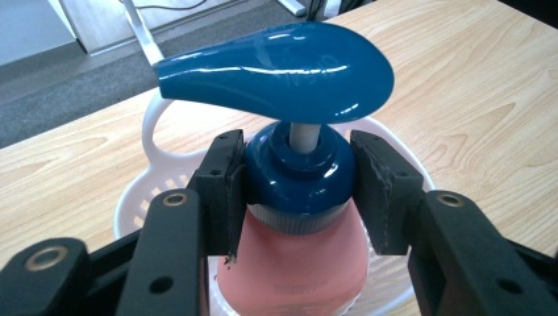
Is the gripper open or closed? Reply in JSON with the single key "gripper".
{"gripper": "closed"}
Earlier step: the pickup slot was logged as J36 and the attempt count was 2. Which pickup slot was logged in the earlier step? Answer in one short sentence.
The pickup slot was logged as J36.
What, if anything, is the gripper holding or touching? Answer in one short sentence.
The gripper is holding the blue collar of a pink pump bottle.
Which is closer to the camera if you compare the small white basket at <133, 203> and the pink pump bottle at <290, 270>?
The pink pump bottle is nearer the lens.
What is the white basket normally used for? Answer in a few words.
Storing and carrying small items
